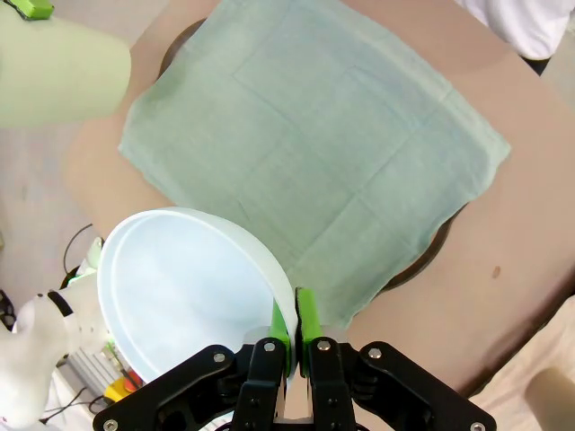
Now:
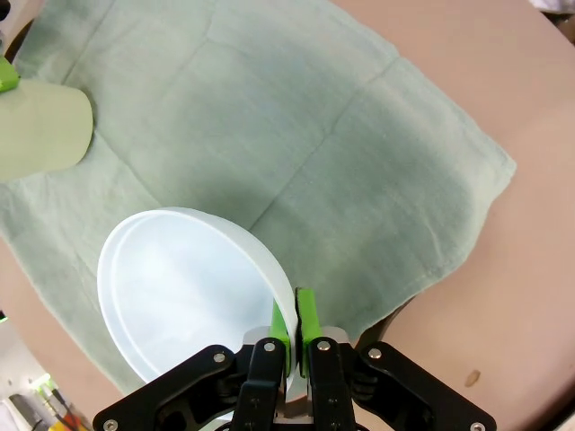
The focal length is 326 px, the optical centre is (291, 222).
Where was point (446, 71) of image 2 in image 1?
[476, 98]
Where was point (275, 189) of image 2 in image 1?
[390, 152]
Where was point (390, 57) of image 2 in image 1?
[448, 89]
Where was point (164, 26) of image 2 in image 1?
[321, 52]
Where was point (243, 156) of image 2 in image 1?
[373, 133]
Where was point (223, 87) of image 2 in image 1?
[362, 95]
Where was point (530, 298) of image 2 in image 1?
[524, 222]
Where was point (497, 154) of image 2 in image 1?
[501, 142]
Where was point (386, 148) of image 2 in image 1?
[448, 134]
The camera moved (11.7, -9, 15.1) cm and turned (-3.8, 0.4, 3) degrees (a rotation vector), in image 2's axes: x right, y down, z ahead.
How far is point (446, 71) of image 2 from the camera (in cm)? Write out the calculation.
Same point in image 1: (476, 98)
Lens distortion: too large to triangulate
Depth by eye ≈ 17.4 cm
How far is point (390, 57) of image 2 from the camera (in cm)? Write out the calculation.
Same point in image 1: (448, 89)
Lens distortion: too large to triangulate
Depth by eye ≈ 18.0 cm
